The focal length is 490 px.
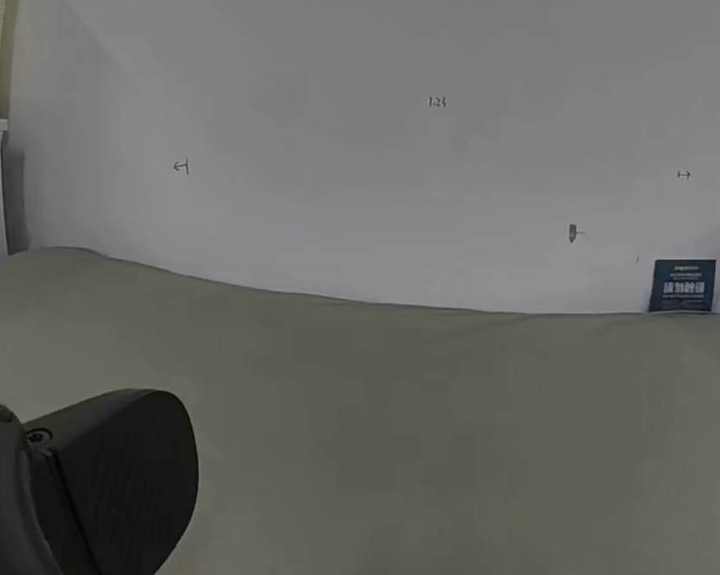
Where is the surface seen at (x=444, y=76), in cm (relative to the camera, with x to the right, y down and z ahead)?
(17.8, -46.2, 100.2)

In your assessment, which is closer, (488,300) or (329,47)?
(329,47)

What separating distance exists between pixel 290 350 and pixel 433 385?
0.877 ft

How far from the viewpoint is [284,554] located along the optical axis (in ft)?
1.525

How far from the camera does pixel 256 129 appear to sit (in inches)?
44.47

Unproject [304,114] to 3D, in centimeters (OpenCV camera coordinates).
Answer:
(-13.7, -39.0, 109.3)

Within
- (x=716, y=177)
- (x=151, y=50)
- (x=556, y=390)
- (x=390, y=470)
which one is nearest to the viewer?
(x=390, y=470)

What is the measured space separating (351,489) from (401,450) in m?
0.099

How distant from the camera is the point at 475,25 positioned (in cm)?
95.1

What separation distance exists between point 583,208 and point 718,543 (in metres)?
0.811

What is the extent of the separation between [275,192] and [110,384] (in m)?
0.612

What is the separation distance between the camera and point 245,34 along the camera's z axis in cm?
106.1

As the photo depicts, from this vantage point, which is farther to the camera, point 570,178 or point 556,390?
point 570,178

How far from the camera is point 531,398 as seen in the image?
739 millimetres

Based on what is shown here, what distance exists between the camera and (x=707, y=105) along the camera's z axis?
0.895 m

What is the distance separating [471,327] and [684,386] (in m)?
0.441

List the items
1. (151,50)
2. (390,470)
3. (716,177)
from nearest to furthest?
(390,470) → (716,177) → (151,50)

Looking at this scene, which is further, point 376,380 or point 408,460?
point 376,380

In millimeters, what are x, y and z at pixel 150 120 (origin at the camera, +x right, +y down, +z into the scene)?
(-563, -394, 1183)

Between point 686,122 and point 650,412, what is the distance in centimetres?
71.1

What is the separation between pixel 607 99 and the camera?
0.945 m

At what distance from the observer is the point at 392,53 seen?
1008mm

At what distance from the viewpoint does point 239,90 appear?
110.8cm
